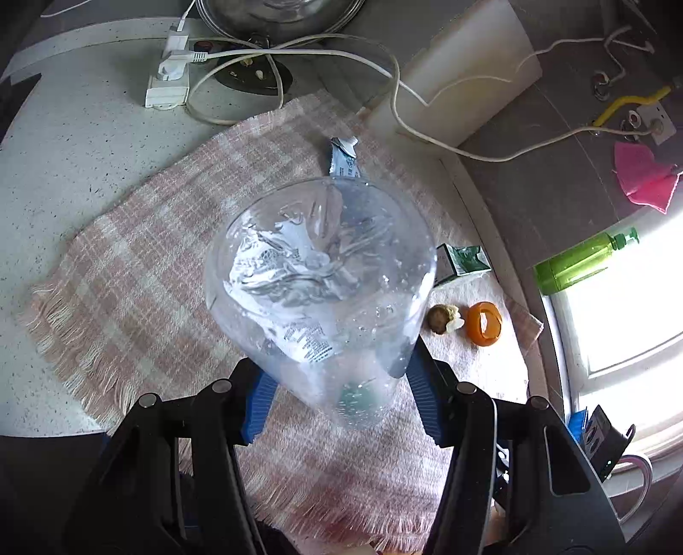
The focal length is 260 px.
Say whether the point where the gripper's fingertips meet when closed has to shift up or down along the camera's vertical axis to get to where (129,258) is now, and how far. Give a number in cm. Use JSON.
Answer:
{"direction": "up", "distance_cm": 4.4}

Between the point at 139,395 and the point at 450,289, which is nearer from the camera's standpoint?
the point at 139,395

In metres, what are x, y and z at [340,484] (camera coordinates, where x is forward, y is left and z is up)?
(0.167, 0.002, -0.179)

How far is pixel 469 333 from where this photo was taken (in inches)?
13.55

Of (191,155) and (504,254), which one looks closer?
(191,155)

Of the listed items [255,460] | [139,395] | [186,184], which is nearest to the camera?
[139,395]

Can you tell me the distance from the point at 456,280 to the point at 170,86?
405 mm

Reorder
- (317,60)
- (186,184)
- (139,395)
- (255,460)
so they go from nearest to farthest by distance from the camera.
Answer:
(139,395) → (255,460) → (186,184) → (317,60)

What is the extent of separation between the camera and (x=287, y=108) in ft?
0.94

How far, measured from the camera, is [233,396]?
7.1 centimetres

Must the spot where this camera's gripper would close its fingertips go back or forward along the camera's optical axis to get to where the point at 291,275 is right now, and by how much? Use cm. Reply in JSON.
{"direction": "back", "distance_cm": 5.9}

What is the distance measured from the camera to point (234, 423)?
2.43 inches

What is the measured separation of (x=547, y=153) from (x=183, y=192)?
24.25 inches

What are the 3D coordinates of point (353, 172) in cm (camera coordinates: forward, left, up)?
(32.6, -1.4, 12.8)

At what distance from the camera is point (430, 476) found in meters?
0.20

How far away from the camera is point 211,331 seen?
171 millimetres

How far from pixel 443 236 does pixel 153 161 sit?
414 millimetres

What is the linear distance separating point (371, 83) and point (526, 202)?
1.278ft

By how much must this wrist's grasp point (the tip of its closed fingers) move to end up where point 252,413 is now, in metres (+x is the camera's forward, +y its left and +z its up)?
(-0.063, 0.027, -0.008)

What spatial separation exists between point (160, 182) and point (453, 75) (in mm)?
425

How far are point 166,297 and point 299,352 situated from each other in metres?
0.15

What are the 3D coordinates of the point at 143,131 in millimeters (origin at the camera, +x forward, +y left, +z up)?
(189, 211, 148)

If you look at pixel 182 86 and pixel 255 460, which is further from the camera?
pixel 182 86

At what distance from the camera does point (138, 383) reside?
0.415 ft

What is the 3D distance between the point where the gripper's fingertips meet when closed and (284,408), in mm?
95

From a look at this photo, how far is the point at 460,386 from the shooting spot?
72mm

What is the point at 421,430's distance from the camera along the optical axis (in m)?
0.23
